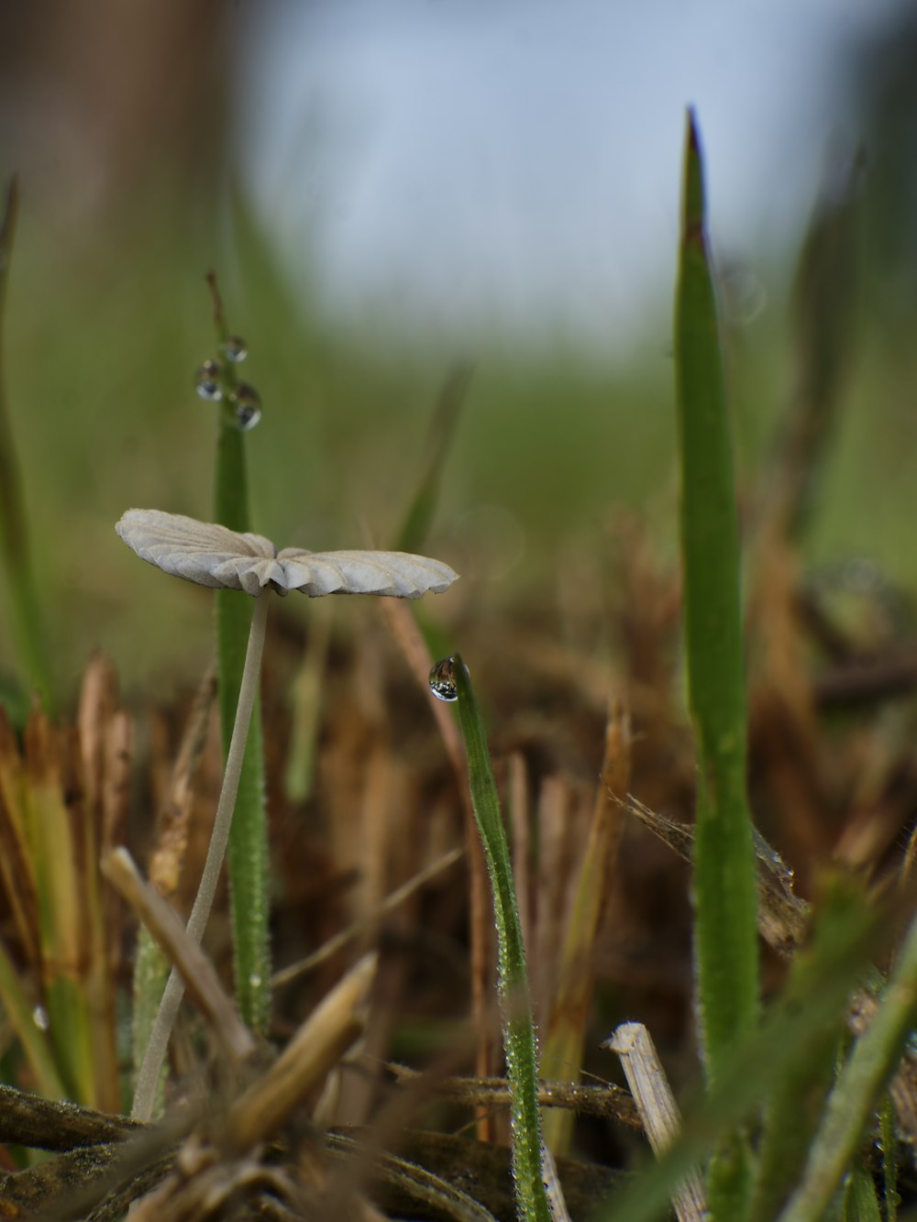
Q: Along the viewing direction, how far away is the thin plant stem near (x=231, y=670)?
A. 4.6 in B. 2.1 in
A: A
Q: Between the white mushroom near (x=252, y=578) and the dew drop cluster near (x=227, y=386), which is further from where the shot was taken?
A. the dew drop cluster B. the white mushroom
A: A
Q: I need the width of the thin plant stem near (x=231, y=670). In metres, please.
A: 0.002 m.
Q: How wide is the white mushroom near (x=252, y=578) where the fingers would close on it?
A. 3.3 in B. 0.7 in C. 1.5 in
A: B
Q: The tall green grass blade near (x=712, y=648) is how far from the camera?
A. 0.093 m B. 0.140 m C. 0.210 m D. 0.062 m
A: A
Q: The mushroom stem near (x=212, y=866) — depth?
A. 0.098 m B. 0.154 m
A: A
